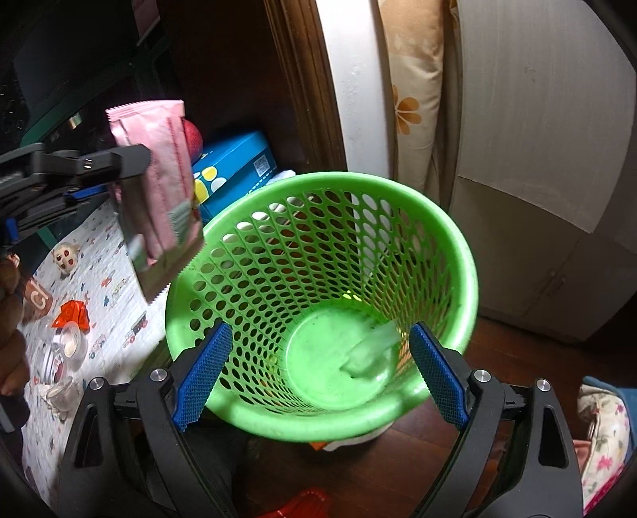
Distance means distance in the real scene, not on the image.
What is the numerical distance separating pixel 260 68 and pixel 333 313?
0.41m

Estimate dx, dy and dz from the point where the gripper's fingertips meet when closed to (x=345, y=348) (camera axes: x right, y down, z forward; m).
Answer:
(0.039, 0.111, 0.249)

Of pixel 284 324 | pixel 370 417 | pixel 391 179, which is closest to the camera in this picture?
pixel 370 417

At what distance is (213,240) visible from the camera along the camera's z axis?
254 millimetres

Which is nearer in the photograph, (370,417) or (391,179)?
(370,417)

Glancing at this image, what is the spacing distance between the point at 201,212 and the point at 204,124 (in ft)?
0.81

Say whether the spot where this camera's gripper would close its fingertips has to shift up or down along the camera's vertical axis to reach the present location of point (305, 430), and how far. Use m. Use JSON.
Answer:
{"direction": "down", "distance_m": 0.058}

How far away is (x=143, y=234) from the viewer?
4.79 inches

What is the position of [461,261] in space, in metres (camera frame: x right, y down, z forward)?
(0.108, 0.003, 0.167)

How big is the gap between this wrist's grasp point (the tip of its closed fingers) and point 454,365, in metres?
0.07

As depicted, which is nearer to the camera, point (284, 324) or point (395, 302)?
point (395, 302)

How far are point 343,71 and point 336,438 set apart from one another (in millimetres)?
505

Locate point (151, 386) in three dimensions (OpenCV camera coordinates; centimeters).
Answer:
(-5.6, 4.3, 5.8)

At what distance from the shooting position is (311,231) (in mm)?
328

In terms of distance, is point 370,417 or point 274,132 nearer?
point 370,417

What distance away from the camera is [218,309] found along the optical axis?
259 mm

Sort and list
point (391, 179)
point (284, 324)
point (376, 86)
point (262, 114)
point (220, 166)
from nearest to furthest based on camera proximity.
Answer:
point (220, 166)
point (262, 114)
point (284, 324)
point (376, 86)
point (391, 179)

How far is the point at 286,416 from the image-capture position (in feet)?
0.40

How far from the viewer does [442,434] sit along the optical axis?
1.695ft

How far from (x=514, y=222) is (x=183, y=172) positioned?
23.36 inches

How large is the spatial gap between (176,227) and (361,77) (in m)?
0.48

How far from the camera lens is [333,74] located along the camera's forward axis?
0.33 m

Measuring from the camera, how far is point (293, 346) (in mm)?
391

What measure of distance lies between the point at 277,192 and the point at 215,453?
0.44m

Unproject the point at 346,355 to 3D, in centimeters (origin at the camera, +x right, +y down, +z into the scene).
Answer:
(4.1, 15.7, 37.0)

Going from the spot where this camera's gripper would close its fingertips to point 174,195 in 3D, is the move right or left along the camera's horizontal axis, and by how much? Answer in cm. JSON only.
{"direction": "left", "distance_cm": 9.3}

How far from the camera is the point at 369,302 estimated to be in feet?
1.31
